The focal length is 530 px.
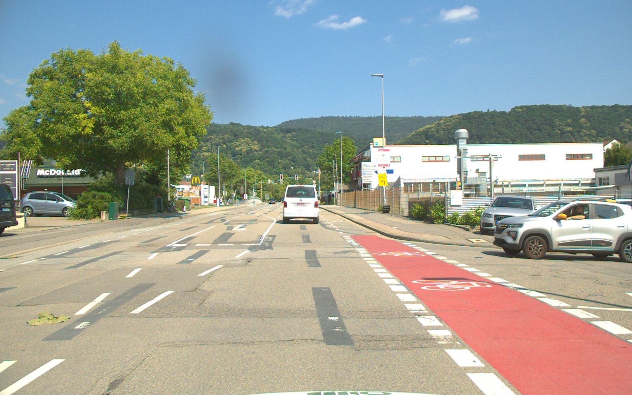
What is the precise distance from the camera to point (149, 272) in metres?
10.7

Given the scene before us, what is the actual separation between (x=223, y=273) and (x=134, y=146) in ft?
84.2

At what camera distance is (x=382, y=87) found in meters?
37.1

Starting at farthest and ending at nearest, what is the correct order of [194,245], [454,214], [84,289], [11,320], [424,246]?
[454,214]
[194,245]
[424,246]
[84,289]
[11,320]

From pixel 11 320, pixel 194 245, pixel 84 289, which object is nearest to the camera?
pixel 11 320

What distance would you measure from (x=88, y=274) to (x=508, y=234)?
32.2 feet

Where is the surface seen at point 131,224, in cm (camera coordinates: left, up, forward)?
(1132, -173, 3174)

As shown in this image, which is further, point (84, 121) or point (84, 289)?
point (84, 121)

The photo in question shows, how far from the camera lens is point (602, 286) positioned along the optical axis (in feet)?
28.4

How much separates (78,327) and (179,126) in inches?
1267

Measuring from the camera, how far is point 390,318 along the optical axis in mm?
6510

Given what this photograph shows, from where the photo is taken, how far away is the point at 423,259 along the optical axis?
1256 centimetres

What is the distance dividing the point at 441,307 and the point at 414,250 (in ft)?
24.6

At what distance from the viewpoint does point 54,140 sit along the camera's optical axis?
3433cm

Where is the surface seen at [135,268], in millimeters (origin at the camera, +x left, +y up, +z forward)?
(3995, -1525, 11421)

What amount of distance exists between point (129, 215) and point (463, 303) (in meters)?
30.6

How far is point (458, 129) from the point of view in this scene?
57874 mm

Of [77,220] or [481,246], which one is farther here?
[77,220]

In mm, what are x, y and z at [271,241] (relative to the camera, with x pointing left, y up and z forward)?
(1656, -1516, 17849)

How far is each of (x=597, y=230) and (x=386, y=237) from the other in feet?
24.8

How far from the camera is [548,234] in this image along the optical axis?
13.0 meters

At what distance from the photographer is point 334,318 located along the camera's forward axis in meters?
6.67

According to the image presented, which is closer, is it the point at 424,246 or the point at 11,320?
the point at 11,320
